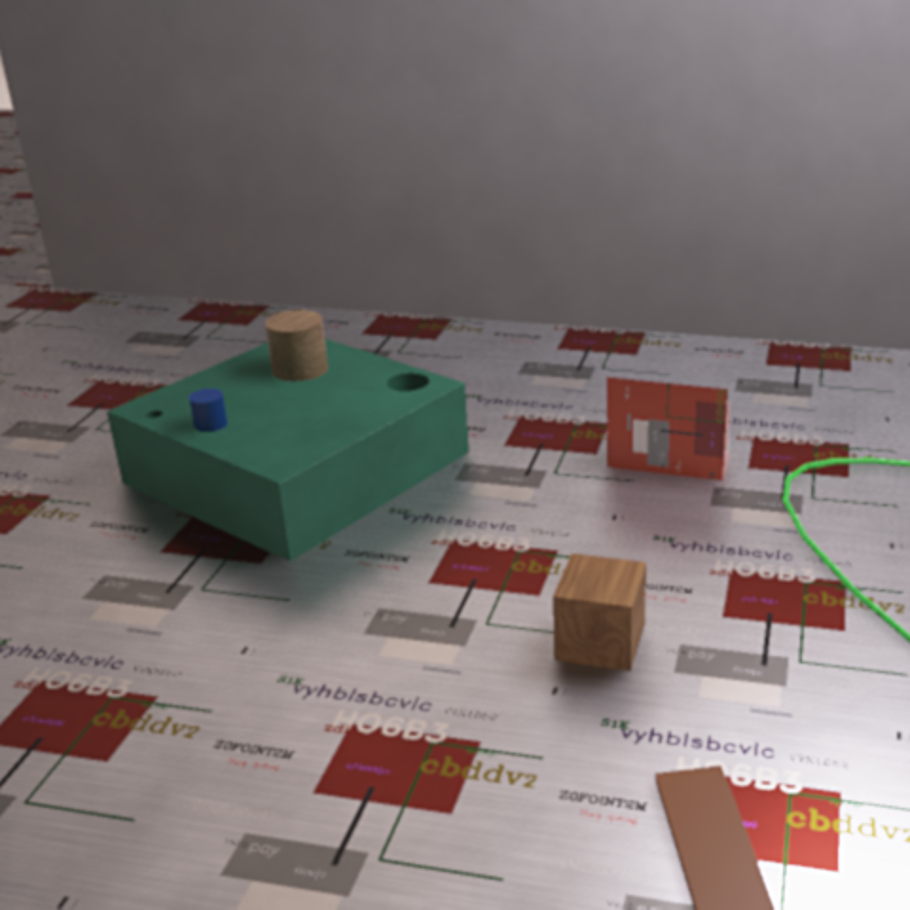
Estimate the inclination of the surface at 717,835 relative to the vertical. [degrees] 90 deg
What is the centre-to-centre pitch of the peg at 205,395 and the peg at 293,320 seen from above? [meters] 0.090 meters
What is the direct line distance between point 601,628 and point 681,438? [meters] 0.205 meters
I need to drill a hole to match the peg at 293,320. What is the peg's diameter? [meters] 0.037 meters
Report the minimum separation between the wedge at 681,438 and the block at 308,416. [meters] 0.096 meters
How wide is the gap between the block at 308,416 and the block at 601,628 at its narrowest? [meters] 0.167 meters
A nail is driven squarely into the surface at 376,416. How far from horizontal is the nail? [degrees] 89 deg
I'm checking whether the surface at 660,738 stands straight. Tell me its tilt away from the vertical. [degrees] 90 deg
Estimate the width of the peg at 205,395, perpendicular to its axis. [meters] 0.020 meters
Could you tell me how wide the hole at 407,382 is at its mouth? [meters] 0.029 meters
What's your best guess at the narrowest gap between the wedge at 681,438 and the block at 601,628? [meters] 0.164 meters
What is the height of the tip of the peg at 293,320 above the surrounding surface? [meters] 0.036 meters
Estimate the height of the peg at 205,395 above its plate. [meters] 0.020 meters
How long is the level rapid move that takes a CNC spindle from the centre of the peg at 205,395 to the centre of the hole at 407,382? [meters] 0.130 meters
